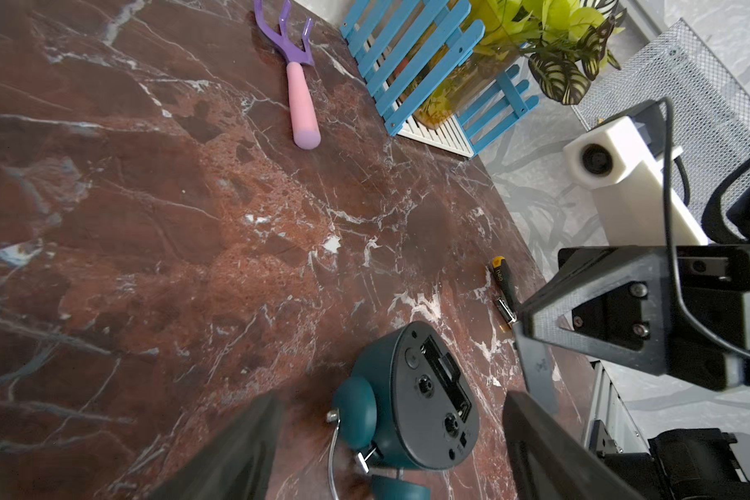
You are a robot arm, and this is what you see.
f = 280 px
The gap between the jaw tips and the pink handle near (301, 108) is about 26.8 cm.
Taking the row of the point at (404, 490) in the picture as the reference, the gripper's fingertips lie above it.
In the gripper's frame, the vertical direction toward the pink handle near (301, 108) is up.
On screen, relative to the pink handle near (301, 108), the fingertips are lower.
